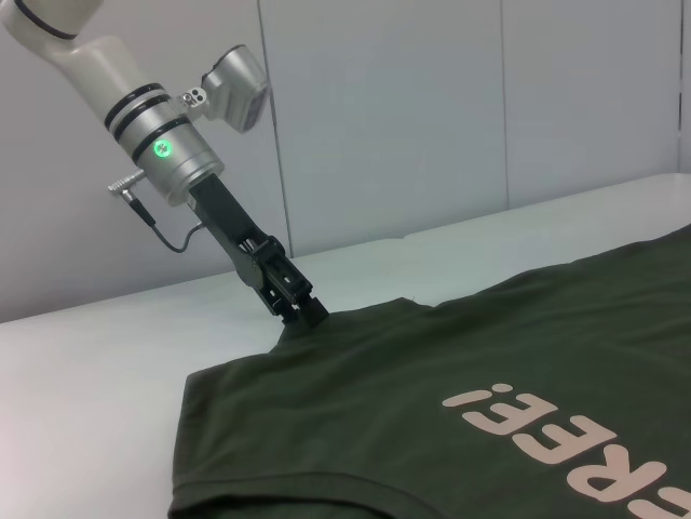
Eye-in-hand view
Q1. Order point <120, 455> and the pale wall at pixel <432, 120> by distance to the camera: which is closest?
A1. point <120, 455>

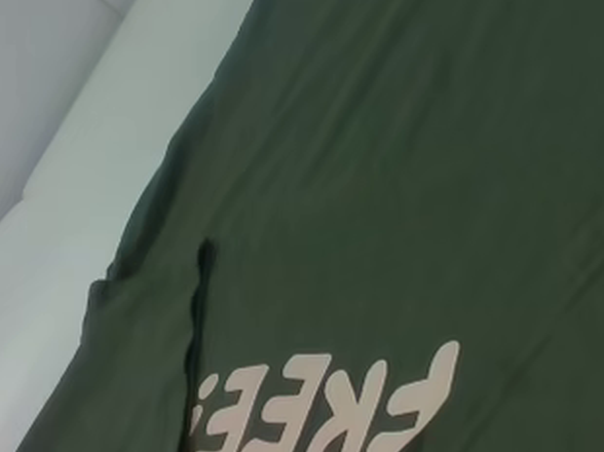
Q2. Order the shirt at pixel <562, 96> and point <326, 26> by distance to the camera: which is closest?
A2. the shirt at pixel <562, 96>

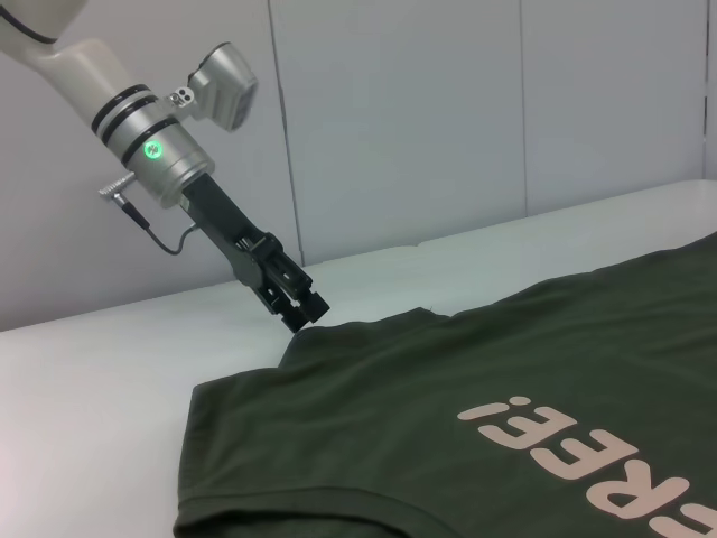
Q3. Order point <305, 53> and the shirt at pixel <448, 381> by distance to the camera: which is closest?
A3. the shirt at pixel <448, 381>

